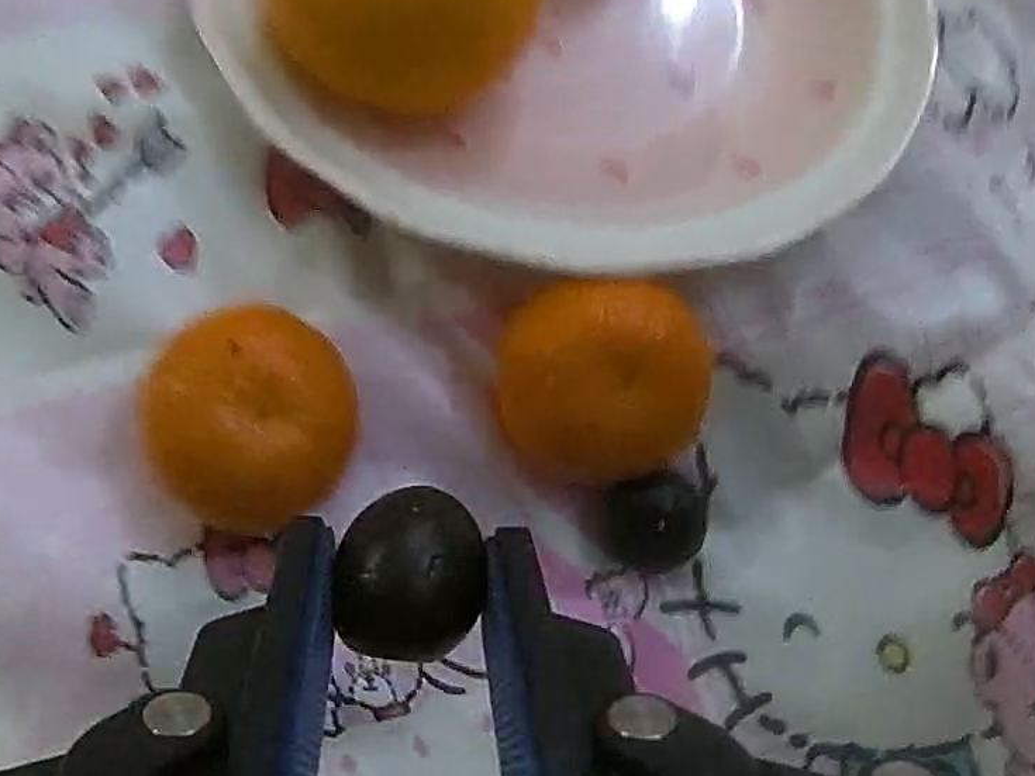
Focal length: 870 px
A point one quarter of the way from the small orange at (603, 379) toward the dark grape at (404, 572) lies on which side of the small orange at (603, 379), right or left?
left
Would a robot be mistaken if it reported that the small orange at (603, 379) appears right of the dark grape at (404, 572) in the camera image?
no
